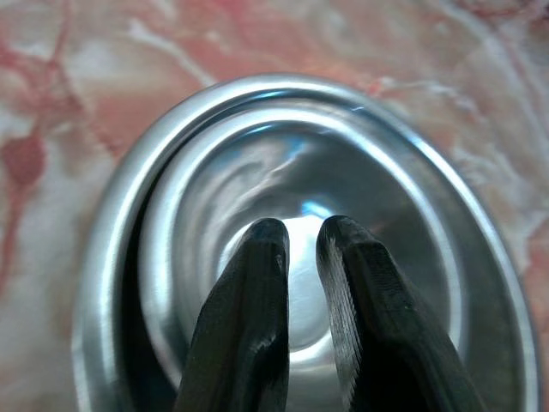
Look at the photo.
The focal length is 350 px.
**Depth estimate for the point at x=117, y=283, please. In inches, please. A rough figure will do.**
3

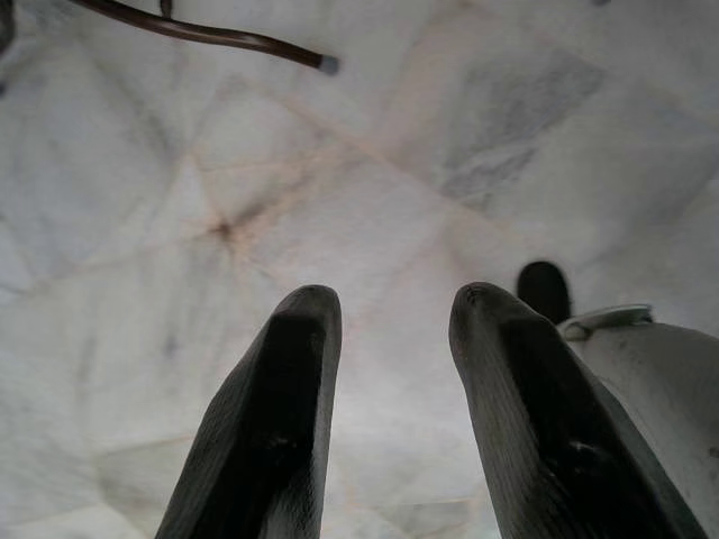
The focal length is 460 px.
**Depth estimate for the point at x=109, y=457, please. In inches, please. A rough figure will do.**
33

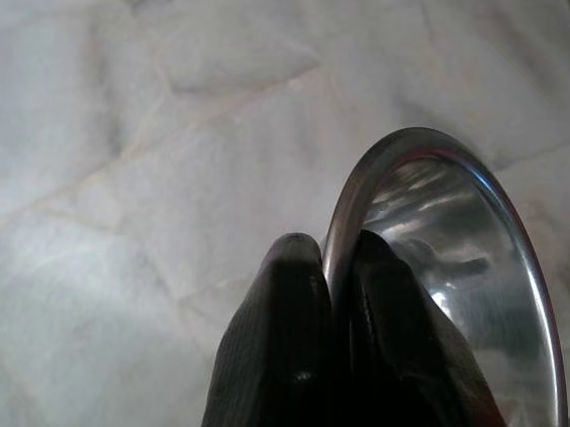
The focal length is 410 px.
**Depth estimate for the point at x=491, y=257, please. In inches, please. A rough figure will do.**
6

